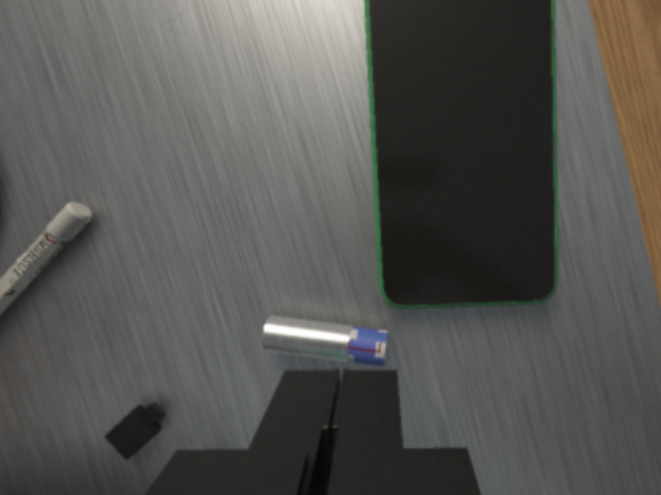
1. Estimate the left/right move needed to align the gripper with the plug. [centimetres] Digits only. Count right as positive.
-9.7
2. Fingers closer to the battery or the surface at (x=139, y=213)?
battery
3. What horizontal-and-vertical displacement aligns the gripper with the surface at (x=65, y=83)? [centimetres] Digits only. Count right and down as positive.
(-12.2, -9.7)
